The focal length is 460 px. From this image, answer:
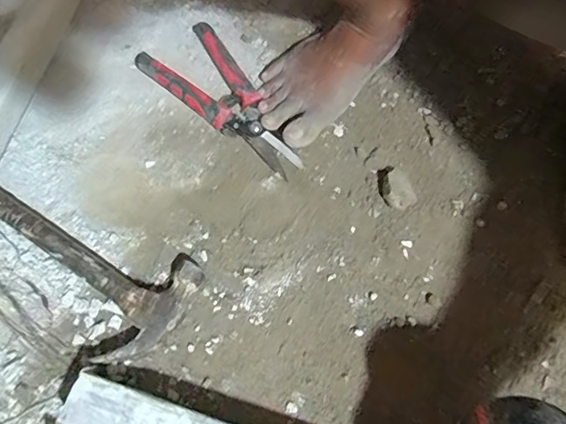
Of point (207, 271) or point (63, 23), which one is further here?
point (63, 23)

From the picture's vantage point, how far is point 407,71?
54.2cm

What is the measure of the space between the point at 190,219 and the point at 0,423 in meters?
0.215

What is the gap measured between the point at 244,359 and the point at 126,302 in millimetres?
107

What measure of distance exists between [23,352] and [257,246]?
211 mm

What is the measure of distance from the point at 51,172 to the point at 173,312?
0.196 m

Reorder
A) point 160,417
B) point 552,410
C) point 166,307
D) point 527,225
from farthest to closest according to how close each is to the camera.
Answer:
point 527,225
point 166,307
point 160,417
point 552,410

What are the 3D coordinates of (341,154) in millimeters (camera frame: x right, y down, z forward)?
(59, -61, 483)

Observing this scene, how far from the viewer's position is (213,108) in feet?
1.532

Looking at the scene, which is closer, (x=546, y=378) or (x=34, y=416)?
(x=34, y=416)

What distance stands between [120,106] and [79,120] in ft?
0.151

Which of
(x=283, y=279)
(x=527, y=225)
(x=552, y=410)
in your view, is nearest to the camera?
(x=552, y=410)

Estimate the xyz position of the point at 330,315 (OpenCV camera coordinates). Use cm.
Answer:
(3.8, 8.6, 40.9)

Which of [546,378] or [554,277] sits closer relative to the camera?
[546,378]

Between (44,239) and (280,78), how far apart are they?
0.943 feet

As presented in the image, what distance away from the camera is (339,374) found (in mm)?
389

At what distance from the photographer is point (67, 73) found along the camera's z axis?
49.1cm

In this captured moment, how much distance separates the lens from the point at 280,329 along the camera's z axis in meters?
0.400

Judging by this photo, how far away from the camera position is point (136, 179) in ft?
1.479

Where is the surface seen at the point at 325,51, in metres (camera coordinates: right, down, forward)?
(0.044, -0.173, 0.485)

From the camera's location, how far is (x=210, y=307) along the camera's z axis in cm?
40.2

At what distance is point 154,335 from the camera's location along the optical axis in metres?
0.369

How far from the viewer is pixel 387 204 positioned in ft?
1.496
